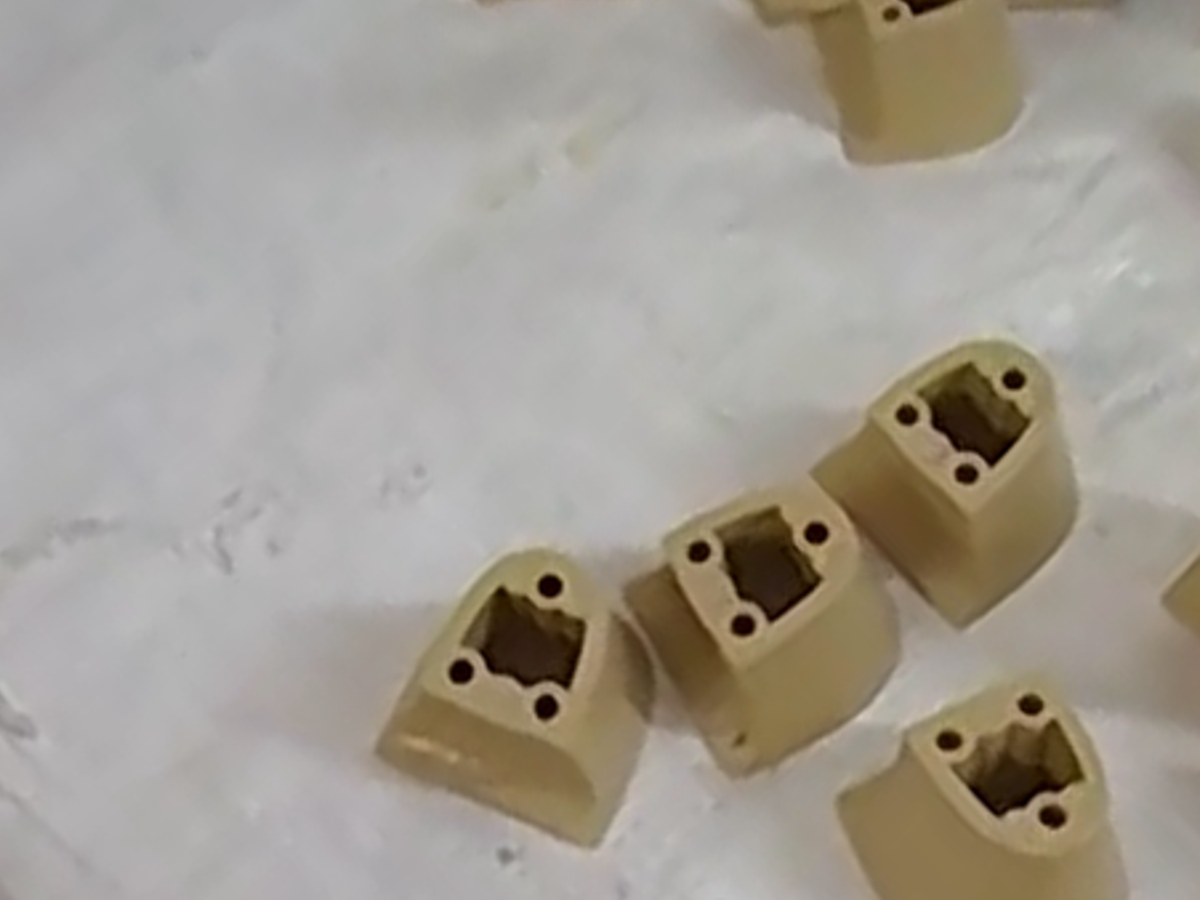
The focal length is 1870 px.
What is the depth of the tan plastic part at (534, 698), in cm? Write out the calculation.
Edges: (578, 564), (478, 800)
Real size ≈ 4.5 cm
Size in the image = √((578 - 478)² + (800 - 564)²) = 256 px
Distance from the camera = focal length × real size / size in the image = 1870 × 4.5 / 256 = 32.9 cm
